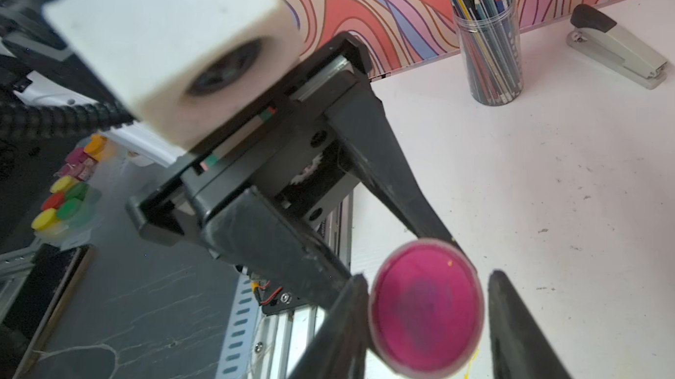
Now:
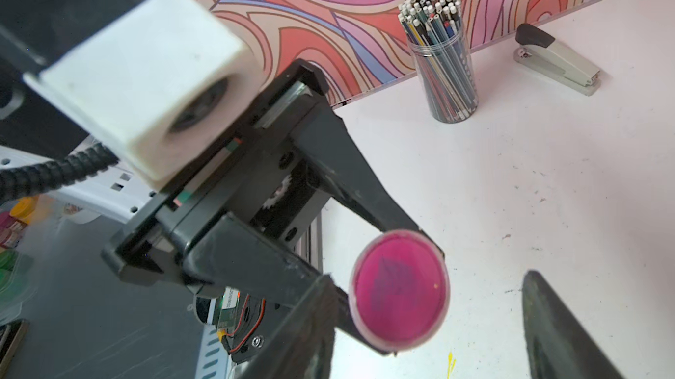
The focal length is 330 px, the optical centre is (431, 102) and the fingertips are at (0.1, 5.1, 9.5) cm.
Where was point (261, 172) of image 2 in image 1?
[292, 148]
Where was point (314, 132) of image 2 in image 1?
[351, 113]
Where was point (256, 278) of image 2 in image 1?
[273, 262]
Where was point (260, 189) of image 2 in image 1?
[289, 164]
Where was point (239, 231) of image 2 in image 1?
[261, 208]
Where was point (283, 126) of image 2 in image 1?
[320, 102]
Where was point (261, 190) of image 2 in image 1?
[290, 166]
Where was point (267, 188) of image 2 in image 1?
[297, 164]
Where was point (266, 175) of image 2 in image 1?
[297, 151]
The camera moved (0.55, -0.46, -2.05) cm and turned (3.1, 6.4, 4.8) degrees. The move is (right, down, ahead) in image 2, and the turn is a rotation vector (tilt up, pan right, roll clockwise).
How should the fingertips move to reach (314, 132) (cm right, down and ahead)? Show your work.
In image 1: (351, 113)
Lens distortion: small, but non-square pixels can throw off triangulation
Depth by eye ≈ 14.7 cm
Right of the camera = (x - centre x) × depth / focal length = (314 - 431) × 14.7 / 330 = -5.2 cm
Down from the camera = (y - centre y) × depth / focal length = (132 - 102) × 14.7 / 330 = 1.3 cm
Offset = (right, down, depth) - fingertips = (-5.2, 1.3, 14.7) - (0.1, 5.1, 9.5) = (-5.3, -3.8, 5.2) cm
Between the fingers? no
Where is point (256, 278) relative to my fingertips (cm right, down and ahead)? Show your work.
In image 1: (273, 262)
Lens distortion: small, but non-square pixels can throw off triangulation
Depth by eye ≈ 11.8 cm
Right of the camera ≈ -6.2 cm
Down from the camera ≈ 5.9 cm
Offset = (right, down, depth) - fingertips = (-6.2, 5.9, 11.8) - (0.1, 5.1, 9.5) = (-6.3, 0.8, 2.3) cm
Between the fingers? no
